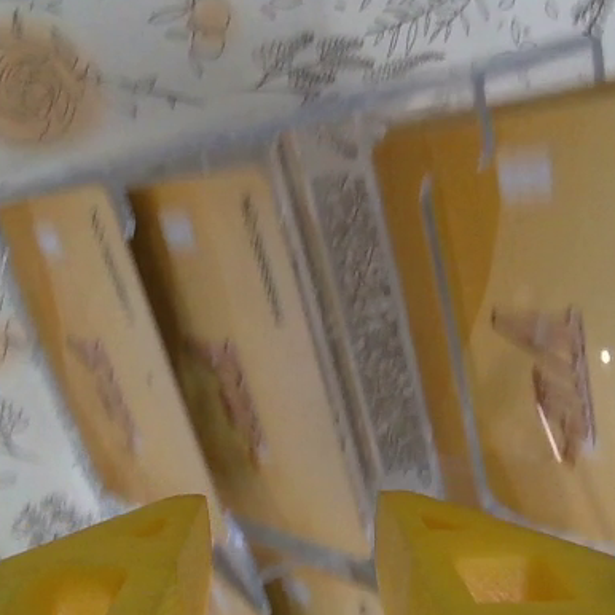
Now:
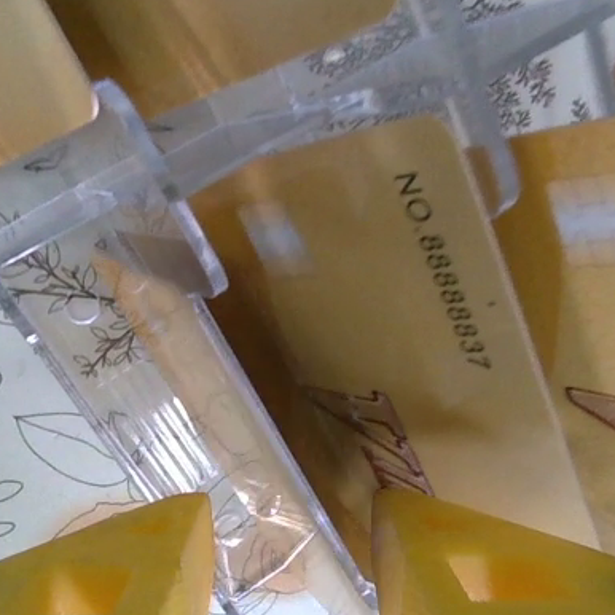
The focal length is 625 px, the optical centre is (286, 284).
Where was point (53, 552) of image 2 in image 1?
on the gripper
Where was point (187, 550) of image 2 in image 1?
on the gripper
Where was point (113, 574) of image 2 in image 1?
on the gripper
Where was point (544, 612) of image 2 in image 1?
on the gripper
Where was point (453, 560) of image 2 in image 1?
on the gripper
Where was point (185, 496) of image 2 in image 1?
on the gripper
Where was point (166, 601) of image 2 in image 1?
on the gripper
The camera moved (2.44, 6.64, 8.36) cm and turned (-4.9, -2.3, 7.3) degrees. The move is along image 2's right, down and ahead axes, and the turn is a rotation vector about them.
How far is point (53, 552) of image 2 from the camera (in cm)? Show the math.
Same point in image 1: it moves with the camera, so can't triangulate
Depth by eye ≈ 7.2 cm
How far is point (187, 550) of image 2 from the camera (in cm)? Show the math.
Same point in image 1: it moves with the camera, so can't triangulate
Depth by eye ≈ 7.4 cm
